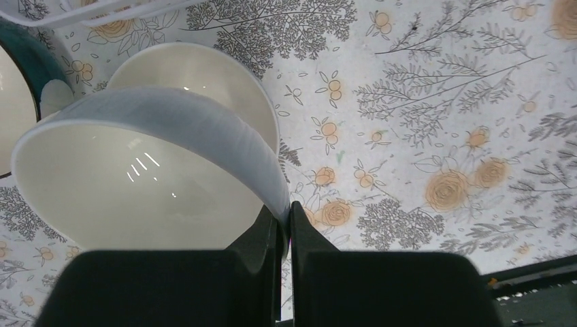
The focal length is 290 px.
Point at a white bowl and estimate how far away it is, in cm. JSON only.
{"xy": [191, 67], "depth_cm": 23.4}
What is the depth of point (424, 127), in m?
0.255
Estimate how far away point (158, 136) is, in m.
0.095
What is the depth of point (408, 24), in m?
0.228
